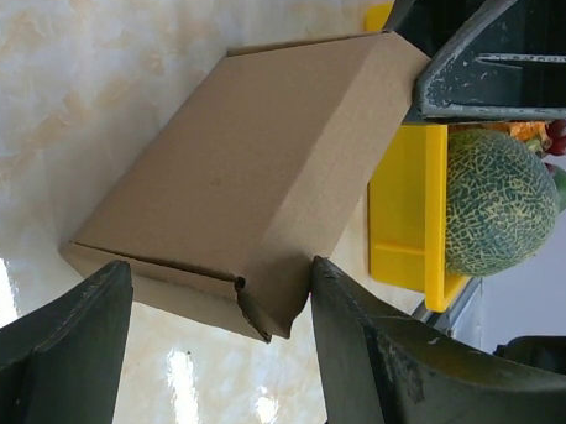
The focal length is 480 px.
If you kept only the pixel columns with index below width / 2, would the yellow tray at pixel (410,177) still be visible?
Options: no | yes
no

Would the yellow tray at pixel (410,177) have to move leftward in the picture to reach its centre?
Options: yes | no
yes

